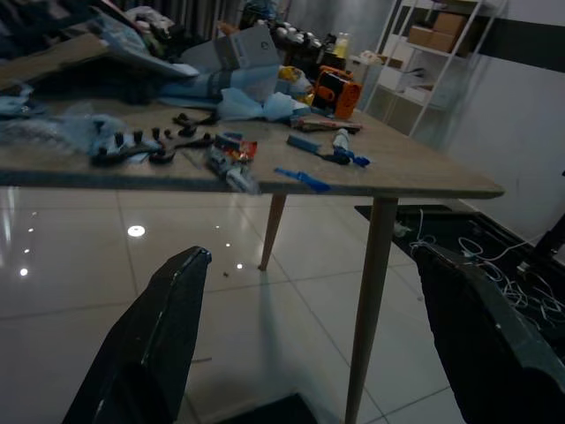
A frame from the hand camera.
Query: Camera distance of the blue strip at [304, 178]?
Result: 0.427 m
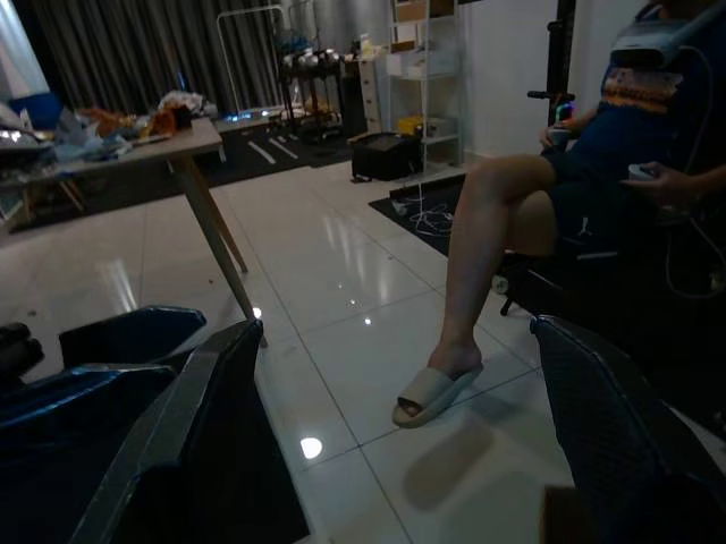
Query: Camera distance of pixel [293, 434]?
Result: 1.192 m
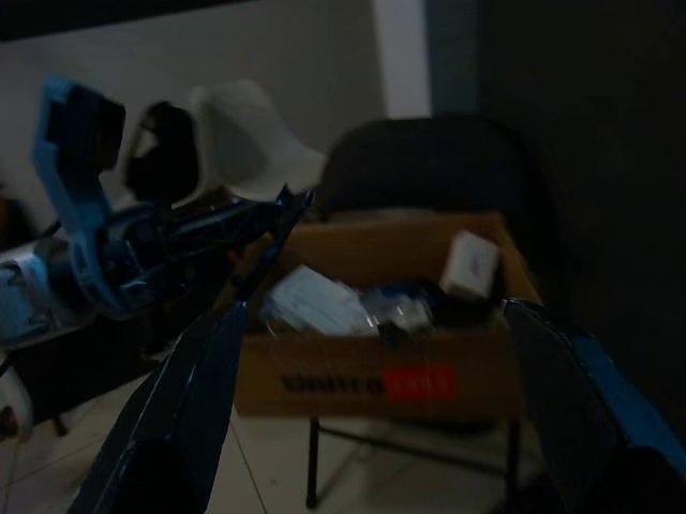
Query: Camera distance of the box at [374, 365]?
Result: 0.577 m
